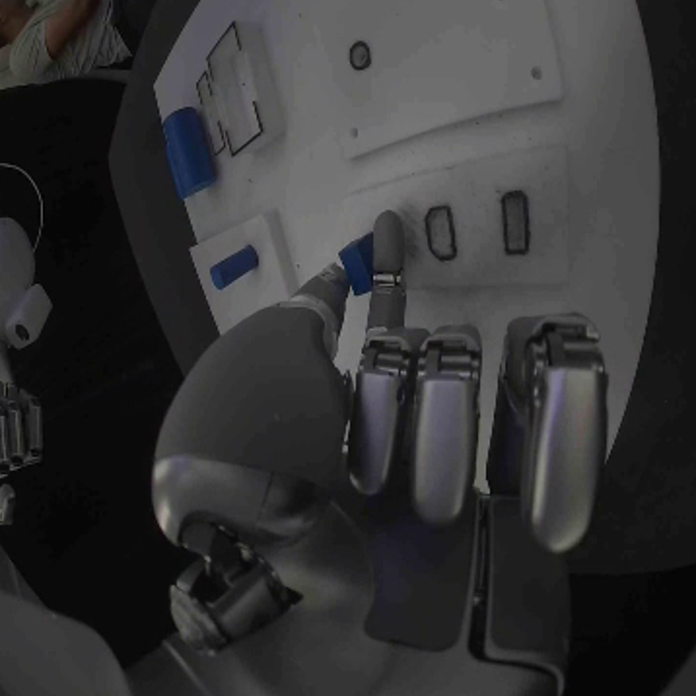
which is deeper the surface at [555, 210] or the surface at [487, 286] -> the surface at [487, 286]
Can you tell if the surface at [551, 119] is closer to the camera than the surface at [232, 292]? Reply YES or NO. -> YES
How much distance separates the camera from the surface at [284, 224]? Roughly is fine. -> 184 millimeters
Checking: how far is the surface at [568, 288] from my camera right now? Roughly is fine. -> 106 millimeters
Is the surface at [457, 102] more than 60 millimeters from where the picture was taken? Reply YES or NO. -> YES
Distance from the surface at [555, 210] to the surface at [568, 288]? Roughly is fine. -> 37 millimeters
